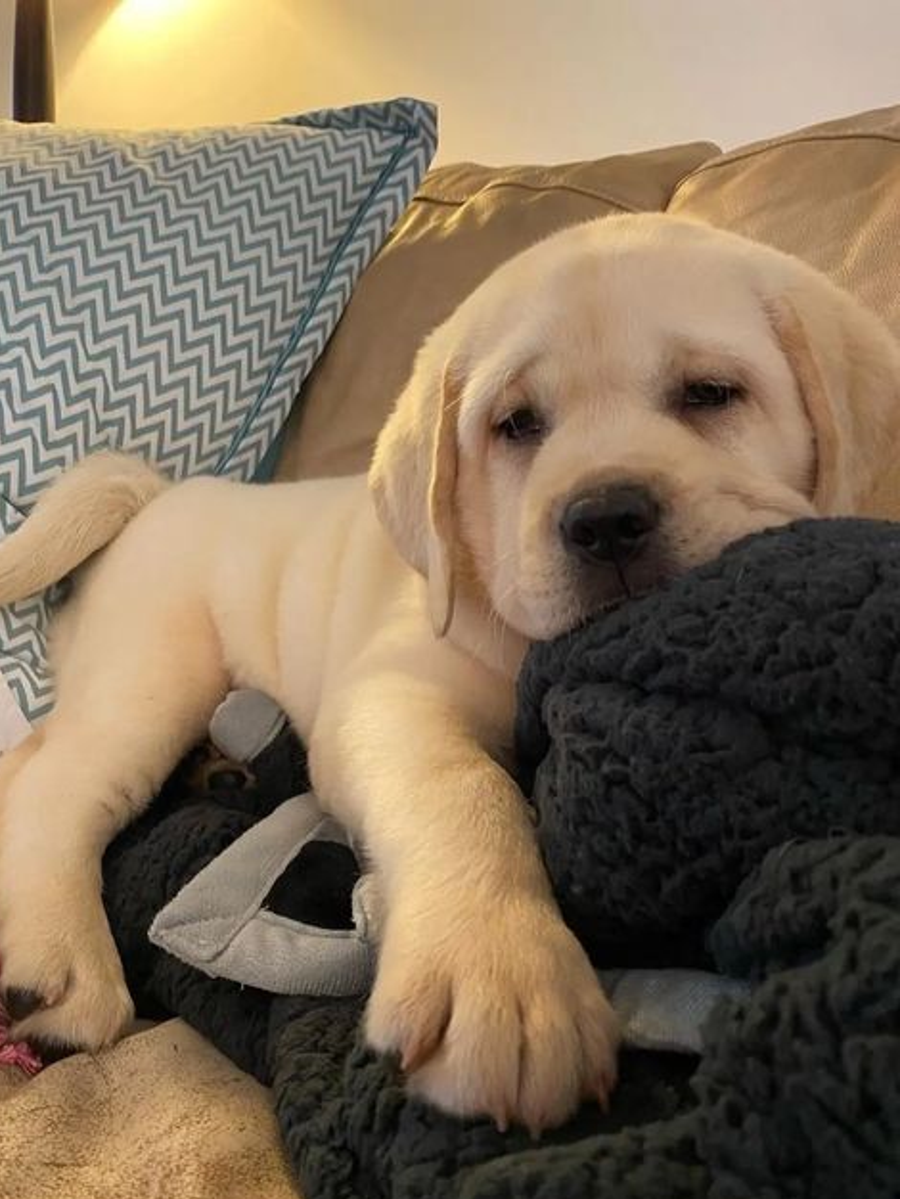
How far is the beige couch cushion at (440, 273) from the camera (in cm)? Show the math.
Opposite edges: (277, 477), (660, 149)
True span ≈ 24.0 cm
Span in pixels = √((660 - 277)² + (477 - 149)²) = 504 px
Focal length ≈ 1640 px
Depth = focal length · true span / span in pixels = 1640 · 24.0 / 504 = 78.1 cm
